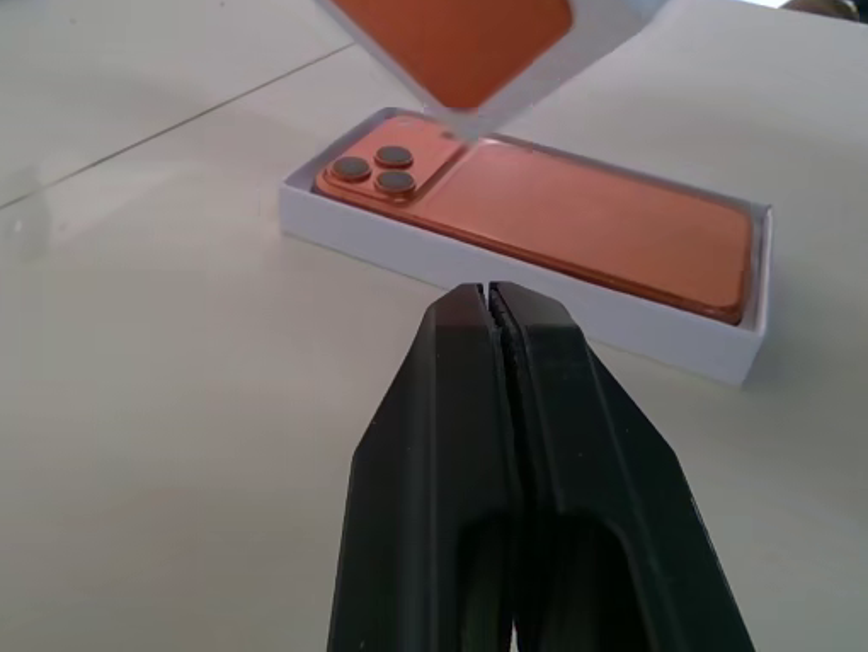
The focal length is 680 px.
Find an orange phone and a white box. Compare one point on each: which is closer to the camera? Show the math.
Orange phone: pixel (615, 230), depth ~ 24.1 cm
White box: pixel (698, 344), depth ~ 20.5 cm
Depths: 20.5 < 24.1
Closer: white box
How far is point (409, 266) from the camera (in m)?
0.241
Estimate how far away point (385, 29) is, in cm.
14.2
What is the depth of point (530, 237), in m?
0.232
